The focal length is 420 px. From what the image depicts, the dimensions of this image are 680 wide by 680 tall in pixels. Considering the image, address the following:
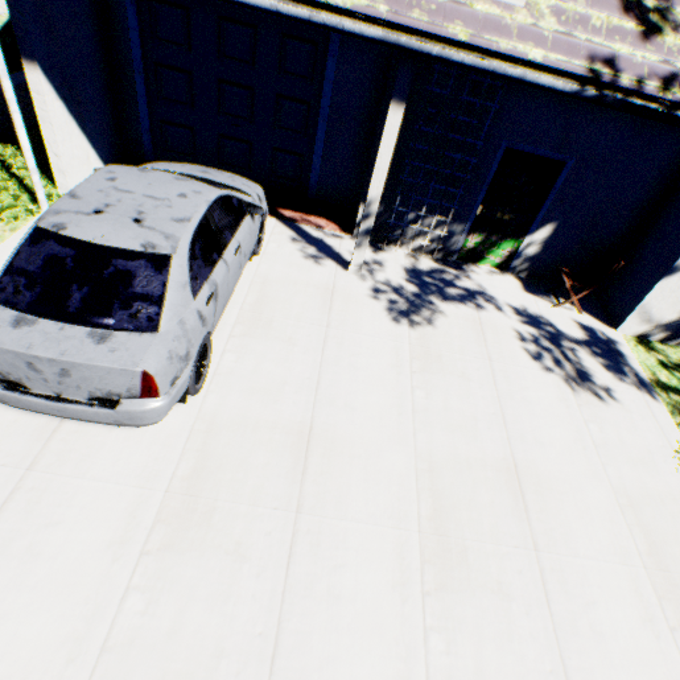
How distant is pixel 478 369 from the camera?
6.14 metres

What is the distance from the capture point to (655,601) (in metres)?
4.07

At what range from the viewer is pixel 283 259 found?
284 inches

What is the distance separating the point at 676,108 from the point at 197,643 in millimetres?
7546

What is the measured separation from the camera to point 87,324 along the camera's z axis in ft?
12.3

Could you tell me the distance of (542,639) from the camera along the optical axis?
362cm

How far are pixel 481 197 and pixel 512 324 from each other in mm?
2303

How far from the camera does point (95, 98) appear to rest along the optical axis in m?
7.57

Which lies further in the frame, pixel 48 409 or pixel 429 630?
pixel 48 409

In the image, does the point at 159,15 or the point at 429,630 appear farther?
the point at 159,15

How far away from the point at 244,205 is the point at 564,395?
17.4 feet

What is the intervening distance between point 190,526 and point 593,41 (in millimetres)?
6841

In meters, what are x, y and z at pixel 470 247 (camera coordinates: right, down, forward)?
(2.54, -1.77, 8.21)

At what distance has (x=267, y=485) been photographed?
4219 millimetres

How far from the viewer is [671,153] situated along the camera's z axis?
267 inches

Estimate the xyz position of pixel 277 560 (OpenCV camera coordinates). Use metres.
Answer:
(-0.55, 1.99, 3.71)

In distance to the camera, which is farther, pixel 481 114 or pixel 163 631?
pixel 481 114

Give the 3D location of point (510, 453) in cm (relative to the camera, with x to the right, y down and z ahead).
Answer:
(211, 141, 510)

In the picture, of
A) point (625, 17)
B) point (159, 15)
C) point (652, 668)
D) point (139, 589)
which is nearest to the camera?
point (139, 589)

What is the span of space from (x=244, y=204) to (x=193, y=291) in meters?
2.09

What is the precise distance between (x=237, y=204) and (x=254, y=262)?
1403 mm

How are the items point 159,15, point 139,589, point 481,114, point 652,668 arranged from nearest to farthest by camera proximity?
point 139,589 < point 652,668 < point 481,114 < point 159,15

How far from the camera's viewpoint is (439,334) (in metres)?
6.55
